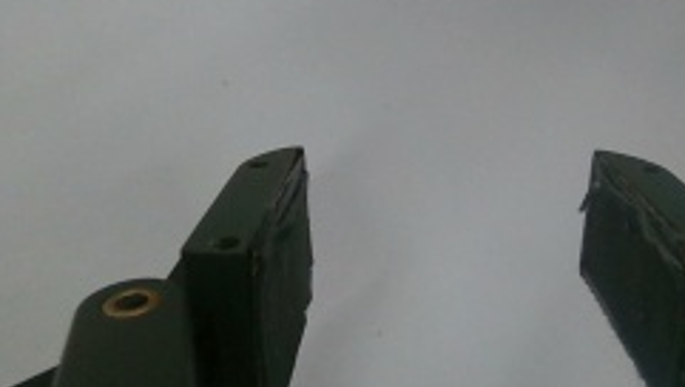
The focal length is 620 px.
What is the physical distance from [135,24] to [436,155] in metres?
0.098

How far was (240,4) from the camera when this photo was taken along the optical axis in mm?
202

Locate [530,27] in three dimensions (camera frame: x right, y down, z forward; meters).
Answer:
(0.069, -0.061, 0.222)

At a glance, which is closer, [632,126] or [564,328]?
[564,328]

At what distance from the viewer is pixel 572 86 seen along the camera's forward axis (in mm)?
214

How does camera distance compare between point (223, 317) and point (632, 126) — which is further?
point (632, 126)

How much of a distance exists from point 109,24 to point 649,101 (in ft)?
0.604

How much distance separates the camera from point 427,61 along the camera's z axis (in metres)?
0.206

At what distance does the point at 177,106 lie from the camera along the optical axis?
0.182 metres

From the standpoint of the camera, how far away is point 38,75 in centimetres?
17.9

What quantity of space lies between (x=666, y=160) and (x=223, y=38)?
0.155 meters

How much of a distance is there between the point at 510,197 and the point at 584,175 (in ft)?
0.099

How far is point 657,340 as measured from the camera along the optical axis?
0.271ft

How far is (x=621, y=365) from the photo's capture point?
17.1 cm

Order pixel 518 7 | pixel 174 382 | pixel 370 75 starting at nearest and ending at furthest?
pixel 174 382, pixel 370 75, pixel 518 7

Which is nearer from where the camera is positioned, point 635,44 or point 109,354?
point 109,354

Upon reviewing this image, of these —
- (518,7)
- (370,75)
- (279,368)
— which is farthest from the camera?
(518,7)

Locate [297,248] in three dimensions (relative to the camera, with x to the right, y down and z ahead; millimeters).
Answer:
(-7, 9, 103)

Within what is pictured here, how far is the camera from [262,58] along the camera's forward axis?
19.5 cm

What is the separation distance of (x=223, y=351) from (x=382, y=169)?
10.9cm

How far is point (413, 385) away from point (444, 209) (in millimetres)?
53

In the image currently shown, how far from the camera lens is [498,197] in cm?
18.8

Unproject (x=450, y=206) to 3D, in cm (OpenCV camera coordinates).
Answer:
(3.3, 0.4, 18.3)
